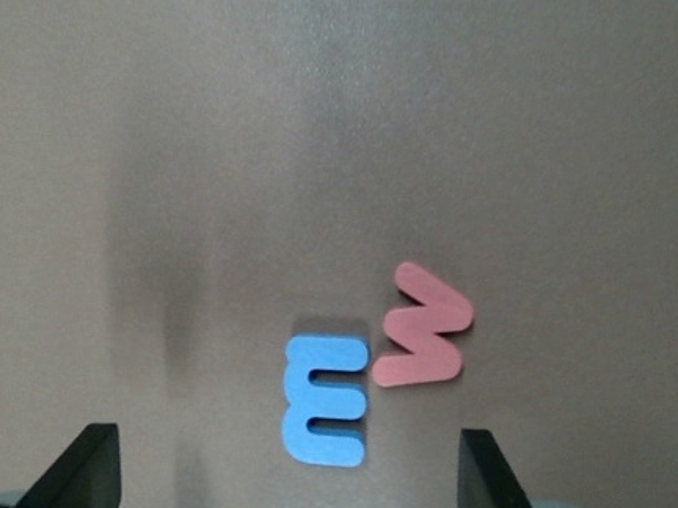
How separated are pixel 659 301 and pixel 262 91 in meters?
0.132

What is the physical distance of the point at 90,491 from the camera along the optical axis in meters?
0.134

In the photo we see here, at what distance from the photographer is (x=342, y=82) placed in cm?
18.3

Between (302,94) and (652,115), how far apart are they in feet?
0.335

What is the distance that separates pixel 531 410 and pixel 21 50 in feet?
0.641

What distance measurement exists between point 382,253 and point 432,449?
59 millimetres

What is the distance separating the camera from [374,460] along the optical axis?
0.182 metres

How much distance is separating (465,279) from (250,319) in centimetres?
6.6

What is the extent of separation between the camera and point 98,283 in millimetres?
191

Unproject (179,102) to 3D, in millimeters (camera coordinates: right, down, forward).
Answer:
(-50, -48, 188)

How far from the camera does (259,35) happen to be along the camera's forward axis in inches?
7.31

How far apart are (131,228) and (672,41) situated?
0.560 feet

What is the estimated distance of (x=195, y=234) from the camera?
188mm

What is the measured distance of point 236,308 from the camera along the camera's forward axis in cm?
18.7

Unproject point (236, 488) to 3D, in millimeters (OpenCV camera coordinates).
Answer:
(-31, 71, 187)

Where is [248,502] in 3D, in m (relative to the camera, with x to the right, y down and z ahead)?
(-0.027, 0.075, 0.186)

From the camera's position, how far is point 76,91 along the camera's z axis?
0.192 m

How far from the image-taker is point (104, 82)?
0.626ft
